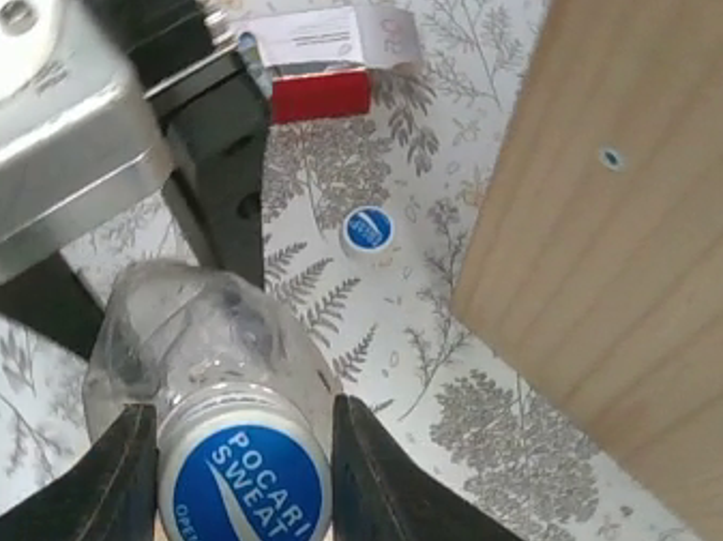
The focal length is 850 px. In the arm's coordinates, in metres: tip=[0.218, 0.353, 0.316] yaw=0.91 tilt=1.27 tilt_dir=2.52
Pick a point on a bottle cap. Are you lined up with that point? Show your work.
Bottle cap: pixel (243, 471)
Where the gripper would land if lowered straight down: (248, 418)
Gap right in the picture ≈ 0.001 m
Gap up in the picture ≈ -0.012 m
Picture right, in the arm's axes = (cos(yaw), sin(yaw)) = (cos(0.91), sin(0.91)) = (0.614, 0.790)
Picture up, in the arm's axes = (-sin(yaw), cos(yaw)) = (-0.790, 0.614)
Move = gap right × picture right + gap up × picture up = 0.001 × (0.614, 0.790) + (-0.012) × (-0.790, 0.614) = (0.010, -0.007) m
Target = tip + move = (0.218, 0.353) + (0.010, -0.007) = (0.228, 0.346) m
Length of the move = √(0.010² + (-0.007)²) = 0.012 m
Lined up (within 0.02 m)? 0.012 < 0.02, so yes
